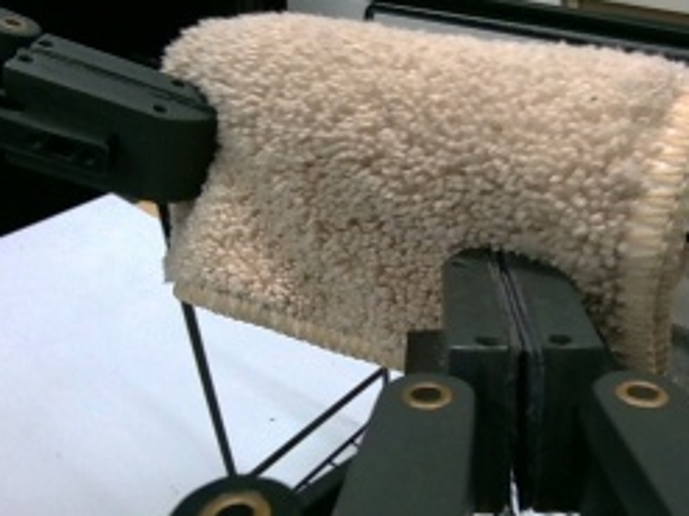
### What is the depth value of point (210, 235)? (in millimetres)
approximately 145 millimetres

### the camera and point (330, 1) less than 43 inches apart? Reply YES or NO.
NO

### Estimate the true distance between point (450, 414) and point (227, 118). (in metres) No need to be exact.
approximately 0.10 metres

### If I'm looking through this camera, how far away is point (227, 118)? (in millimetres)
approximately 141 millimetres

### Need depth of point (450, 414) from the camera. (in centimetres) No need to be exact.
approximately 6 centimetres

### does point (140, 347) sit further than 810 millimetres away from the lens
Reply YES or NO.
NO

